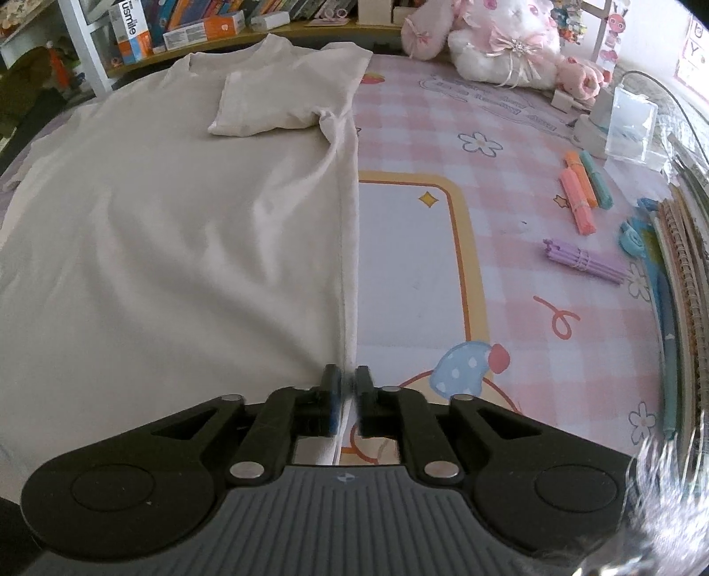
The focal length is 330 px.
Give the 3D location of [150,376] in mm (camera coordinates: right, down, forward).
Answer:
(-114, 48, 168)

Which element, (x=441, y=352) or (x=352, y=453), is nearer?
(x=352, y=453)

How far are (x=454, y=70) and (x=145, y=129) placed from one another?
425mm

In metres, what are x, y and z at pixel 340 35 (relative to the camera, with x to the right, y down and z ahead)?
(-0.004, -0.414, 0.409)

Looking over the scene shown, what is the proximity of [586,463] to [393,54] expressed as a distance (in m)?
0.563

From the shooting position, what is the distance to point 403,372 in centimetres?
17.1

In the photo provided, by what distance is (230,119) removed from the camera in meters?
0.293

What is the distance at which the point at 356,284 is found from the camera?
0.642ft

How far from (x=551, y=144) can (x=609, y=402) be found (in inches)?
10.75

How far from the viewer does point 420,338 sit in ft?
0.593

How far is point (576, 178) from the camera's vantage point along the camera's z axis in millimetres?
234

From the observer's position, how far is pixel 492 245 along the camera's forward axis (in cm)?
21.2

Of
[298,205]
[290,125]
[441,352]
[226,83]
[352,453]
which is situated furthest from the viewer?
[226,83]

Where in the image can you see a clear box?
(629, 124)

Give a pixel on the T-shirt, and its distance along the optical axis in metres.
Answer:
(177, 221), 0.230 metres

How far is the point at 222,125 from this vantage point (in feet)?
0.937

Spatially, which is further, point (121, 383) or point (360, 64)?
point (360, 64)

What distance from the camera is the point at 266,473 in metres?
0.055

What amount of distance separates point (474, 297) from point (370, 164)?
14.0 cm
